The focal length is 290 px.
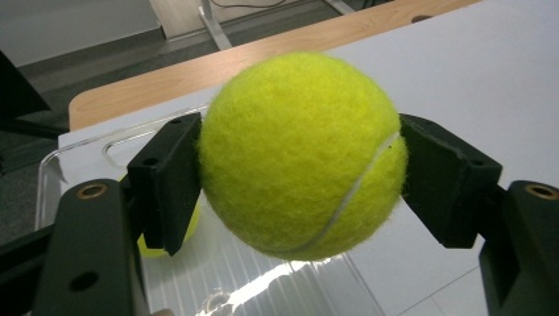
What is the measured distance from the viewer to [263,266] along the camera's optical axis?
8.85 inches

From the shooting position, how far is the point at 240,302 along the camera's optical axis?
0.686ft

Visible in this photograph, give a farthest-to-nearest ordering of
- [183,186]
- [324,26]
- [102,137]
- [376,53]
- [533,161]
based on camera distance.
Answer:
[324,26] > [376,53] > [533,161] > [102,137] > [183,186]

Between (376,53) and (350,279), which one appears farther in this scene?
(376,53)

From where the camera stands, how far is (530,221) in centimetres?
6.0

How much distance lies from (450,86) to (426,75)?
31 millimetres

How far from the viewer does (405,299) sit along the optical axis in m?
0.209

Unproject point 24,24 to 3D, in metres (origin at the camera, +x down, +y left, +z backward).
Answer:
(-0.634, 1.206, -1.347)

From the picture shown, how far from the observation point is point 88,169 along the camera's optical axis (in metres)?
0.235

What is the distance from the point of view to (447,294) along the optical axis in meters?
0.210

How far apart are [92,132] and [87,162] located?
11.3cm

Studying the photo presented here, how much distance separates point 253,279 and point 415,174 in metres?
0.166

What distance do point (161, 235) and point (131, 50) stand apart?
5.934 ft

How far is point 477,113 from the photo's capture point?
1.041 feet

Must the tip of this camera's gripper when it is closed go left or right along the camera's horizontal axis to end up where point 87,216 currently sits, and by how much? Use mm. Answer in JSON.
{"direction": "left", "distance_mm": 48}

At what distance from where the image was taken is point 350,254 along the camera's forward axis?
9.03 inches

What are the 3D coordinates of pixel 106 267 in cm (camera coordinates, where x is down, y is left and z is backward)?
(2.0, 3.2, -5.2)

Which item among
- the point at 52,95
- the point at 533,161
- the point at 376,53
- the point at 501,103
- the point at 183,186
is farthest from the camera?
the point at 52,95

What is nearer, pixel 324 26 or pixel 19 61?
pixel 324 26

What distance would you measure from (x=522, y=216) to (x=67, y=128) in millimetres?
1546

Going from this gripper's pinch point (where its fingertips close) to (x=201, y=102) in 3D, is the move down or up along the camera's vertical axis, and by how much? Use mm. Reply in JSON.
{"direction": "up", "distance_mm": 62}

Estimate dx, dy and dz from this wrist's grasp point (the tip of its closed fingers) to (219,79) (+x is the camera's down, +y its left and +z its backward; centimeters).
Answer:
(-10.5, 8.8, -29.1)

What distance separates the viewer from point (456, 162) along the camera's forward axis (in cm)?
7.7

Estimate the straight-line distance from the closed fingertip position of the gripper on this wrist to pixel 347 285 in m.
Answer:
0.155

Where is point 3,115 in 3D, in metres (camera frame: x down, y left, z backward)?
(-0.158, 1.015, -1.045)

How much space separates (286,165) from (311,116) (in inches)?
0.58

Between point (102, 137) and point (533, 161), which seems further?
point (533, 161)
